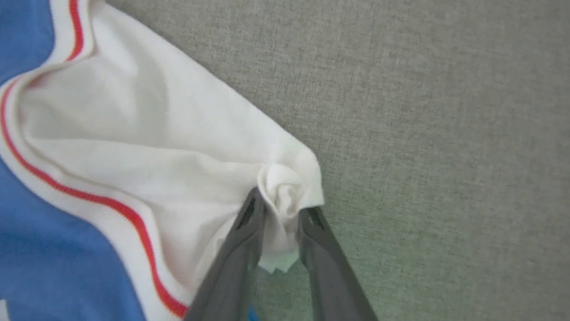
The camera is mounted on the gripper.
the surface at 537,154 range from camera: 111 mm
the surface at 233,72 depth estimate: 104 mm
the surface at 277,5 z-depth: 108 mm
the surface at 544,202 depth from viewpoint: 111 mm
measured depth of the surface at 423,256: 106 mm
depth at the surface at 536,259: 109 mm
distance the surface at 423,256 to the surface at 537,154: 73 mm
the surface at 348,235 z distance from camera: 104 mm
